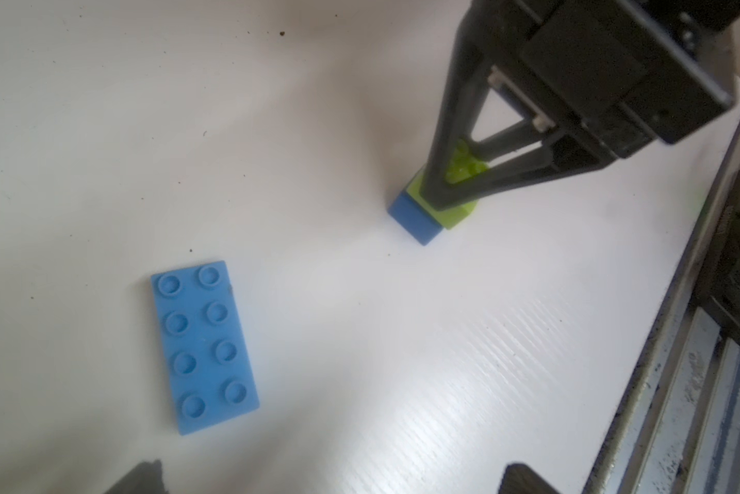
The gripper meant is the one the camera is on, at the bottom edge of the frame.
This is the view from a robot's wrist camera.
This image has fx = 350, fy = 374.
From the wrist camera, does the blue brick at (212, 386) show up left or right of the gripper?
Left
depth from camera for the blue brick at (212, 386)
139 millimeters
